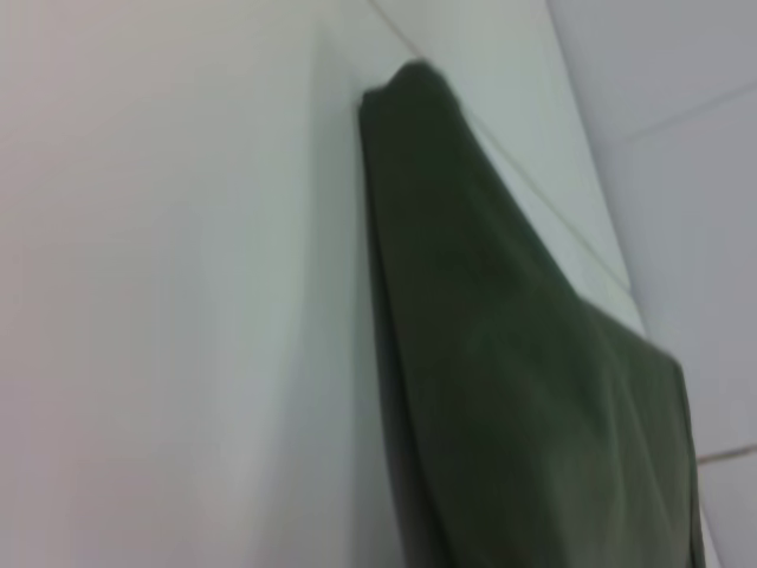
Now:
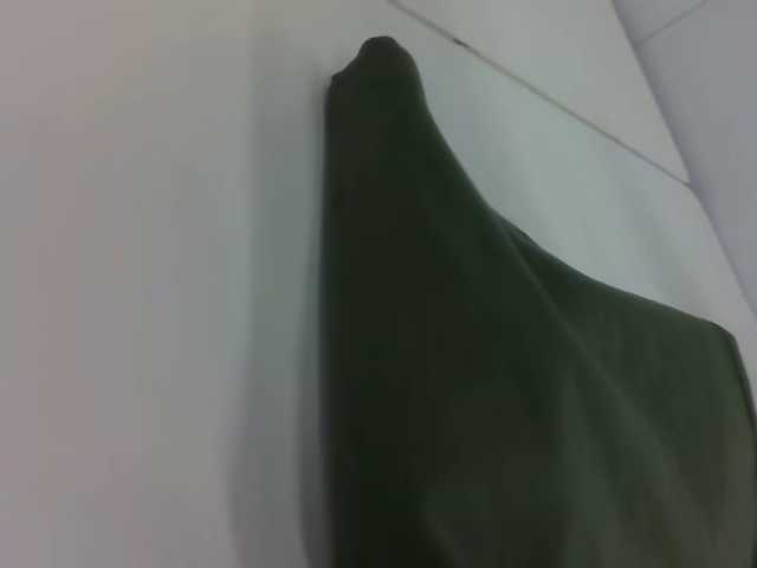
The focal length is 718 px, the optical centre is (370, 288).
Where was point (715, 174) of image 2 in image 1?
[655, 287]
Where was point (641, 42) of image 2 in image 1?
[600, 154]
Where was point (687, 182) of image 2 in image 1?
[628, 289]
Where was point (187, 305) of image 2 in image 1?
[155, 215]
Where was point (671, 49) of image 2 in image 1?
[627, 165]
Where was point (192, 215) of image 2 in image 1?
[175, 133]
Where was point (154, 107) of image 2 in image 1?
[155, 21]
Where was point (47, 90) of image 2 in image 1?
out of view
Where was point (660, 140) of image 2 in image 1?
[609, 244]
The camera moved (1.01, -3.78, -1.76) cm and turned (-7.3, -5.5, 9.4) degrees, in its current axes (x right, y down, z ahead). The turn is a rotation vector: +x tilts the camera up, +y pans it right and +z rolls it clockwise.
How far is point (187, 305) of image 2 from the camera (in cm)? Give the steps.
Match in image 1: (155, 215)
Lens distortion: small
With the camera's turn undone = (155, 215) rotated by (7.3, 5.5, -9.4) degrees = (209, 155)
Parallax in y = 155 - 305 = -150 px
Pixels from centre = 155 - 288 = -133 px
Depth = (focal length * move down - pixels from centre * move ahead) / parallax = (718 * (-3.78) - (-133) * (-1.76)) / (-150) = (-2714.04 - 234.08) / (-150) = -2948.12 / (-150) = 19.7 cm
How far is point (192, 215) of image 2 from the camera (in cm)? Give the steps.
Match in image 1: (175, 133)
Lens distortion: small
With the camera's turn undone = (175, 133) rotated by (7.3, 5.5, -9.4) degrees = (212, 68)
Parallax in y = 68 - 215 = -147 px
Pixels from centre = 68 - 288 = -220 px
Depth = (focal length * move down - pixels from centre * move ahead) / parallax = (718 * (-3.78) - (-220) * (-1.76)) / (-147) = (-2714.04 - 387.2) / (-147) = -3101.24 / (-147) = 21.1 cm
